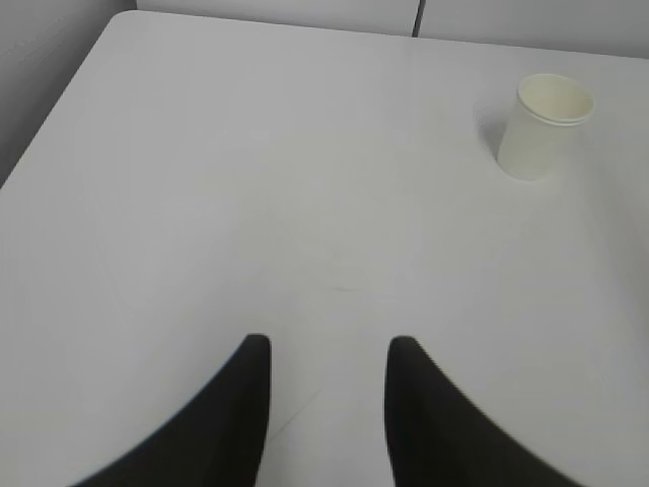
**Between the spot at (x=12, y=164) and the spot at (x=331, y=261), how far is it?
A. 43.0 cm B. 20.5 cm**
A.

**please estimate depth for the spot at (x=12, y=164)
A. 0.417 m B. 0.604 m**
B.

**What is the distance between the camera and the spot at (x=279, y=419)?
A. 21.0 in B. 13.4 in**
B.

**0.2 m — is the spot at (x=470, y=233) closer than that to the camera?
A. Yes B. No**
B.

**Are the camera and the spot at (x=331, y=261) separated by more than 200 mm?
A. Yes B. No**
A.

